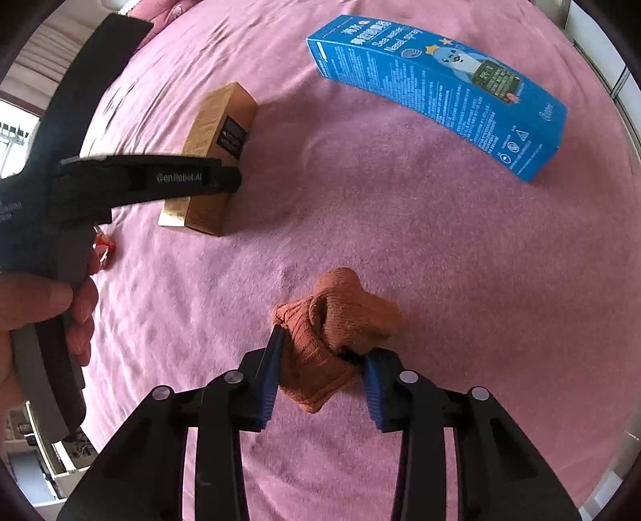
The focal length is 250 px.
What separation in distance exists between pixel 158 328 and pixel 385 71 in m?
0.271

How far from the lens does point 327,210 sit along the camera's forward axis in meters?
0.146

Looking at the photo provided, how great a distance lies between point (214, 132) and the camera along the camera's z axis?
14.2cm

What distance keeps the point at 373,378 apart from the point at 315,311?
38 millimetres

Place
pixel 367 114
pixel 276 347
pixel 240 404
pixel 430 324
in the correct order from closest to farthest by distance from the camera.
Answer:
pixel 240 404 → pixel 276 347 → pixel 430 324 → pixel 367 114

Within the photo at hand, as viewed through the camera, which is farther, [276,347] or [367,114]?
[367,114]

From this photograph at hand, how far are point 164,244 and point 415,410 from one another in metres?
0.229

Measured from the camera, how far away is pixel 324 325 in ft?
0.332

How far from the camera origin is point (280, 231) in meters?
0.155

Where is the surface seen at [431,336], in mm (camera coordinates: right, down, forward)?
(61, 36, 119)

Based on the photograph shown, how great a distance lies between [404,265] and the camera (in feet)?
0.421

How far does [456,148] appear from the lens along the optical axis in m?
0.124

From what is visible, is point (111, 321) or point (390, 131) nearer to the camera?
point (390, 131)

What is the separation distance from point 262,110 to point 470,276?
201 mm

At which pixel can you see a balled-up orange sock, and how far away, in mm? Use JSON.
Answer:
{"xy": [336, 332], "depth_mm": 95}

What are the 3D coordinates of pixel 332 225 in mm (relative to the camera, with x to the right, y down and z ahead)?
(8, -26, 144)

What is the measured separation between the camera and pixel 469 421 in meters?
0.055

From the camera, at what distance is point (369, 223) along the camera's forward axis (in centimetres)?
13.7
